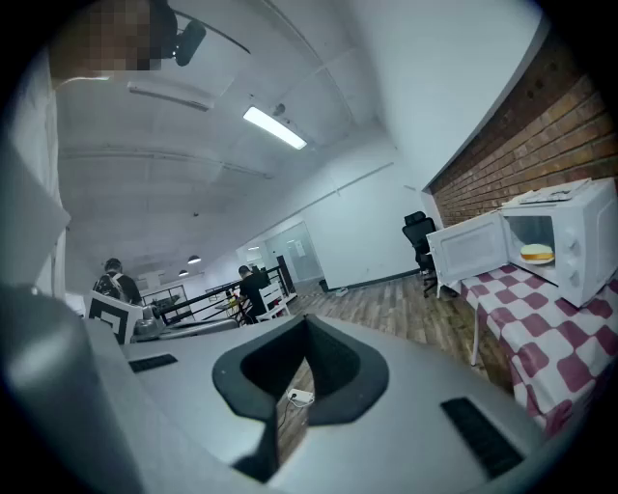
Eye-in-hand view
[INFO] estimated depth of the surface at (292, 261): 413 cm
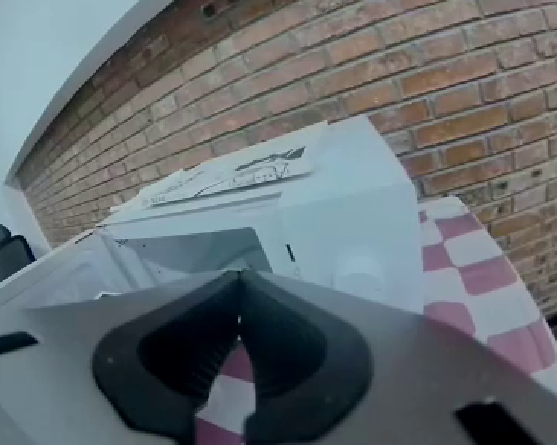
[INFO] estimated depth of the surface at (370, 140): 23 cm
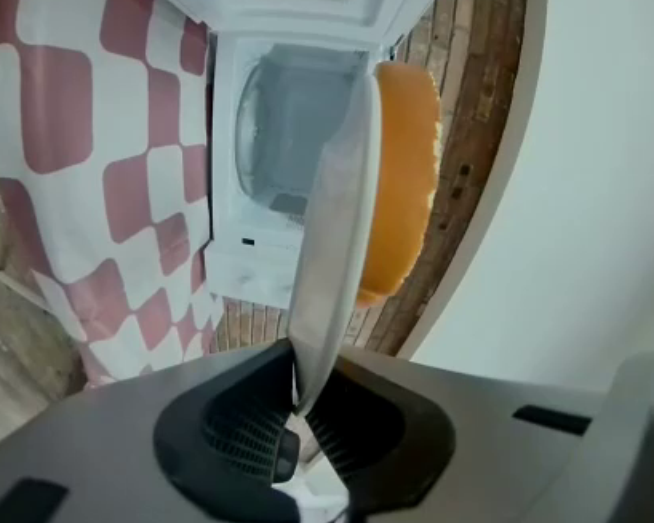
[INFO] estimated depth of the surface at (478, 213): 66 cm
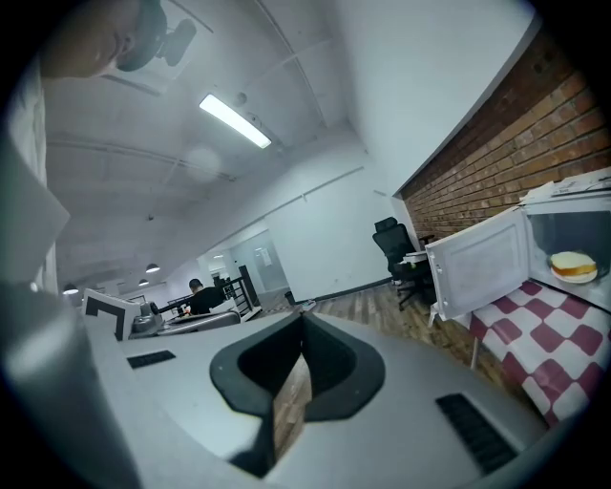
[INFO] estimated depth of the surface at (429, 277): 148 cm
